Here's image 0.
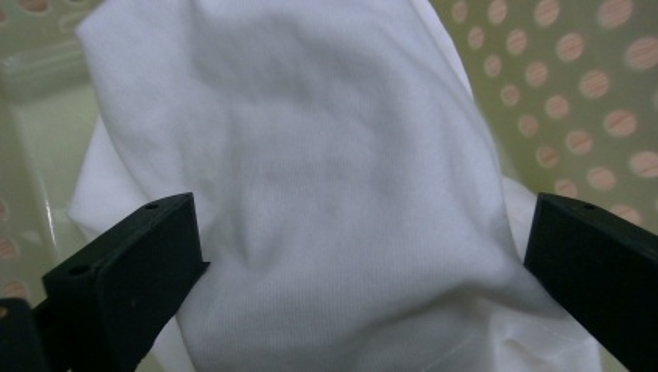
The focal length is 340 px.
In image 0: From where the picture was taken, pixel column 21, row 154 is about 13.3cm away.
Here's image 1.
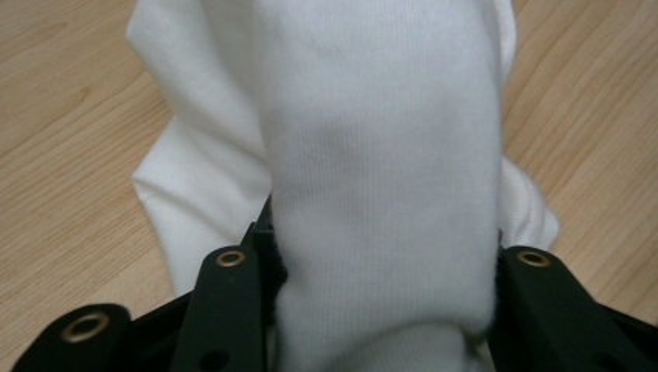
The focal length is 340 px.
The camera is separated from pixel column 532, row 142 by 13.4cm.
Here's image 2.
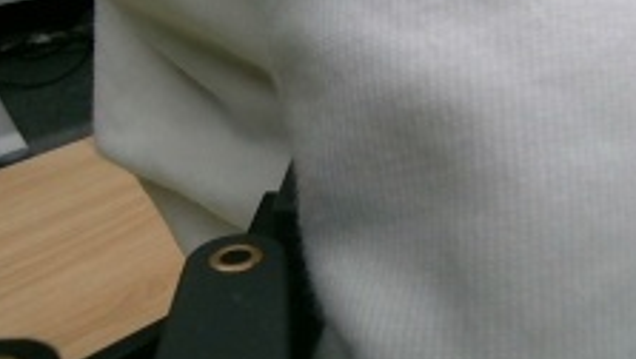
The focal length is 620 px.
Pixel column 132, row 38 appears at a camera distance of 12.2cm.
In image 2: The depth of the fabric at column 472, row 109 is 5.4cm.
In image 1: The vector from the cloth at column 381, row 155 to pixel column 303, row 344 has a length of 3.9cm.
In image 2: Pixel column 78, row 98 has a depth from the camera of 182.7cm.
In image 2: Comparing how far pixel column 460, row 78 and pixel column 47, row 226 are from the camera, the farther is pixel column 47, row 226.
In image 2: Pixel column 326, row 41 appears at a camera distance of 6.0cm.
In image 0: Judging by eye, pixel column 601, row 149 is 11.7cm from the camera.
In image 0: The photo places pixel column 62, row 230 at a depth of 13.1cm.
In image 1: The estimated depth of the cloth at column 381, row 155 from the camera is 5.9cm.
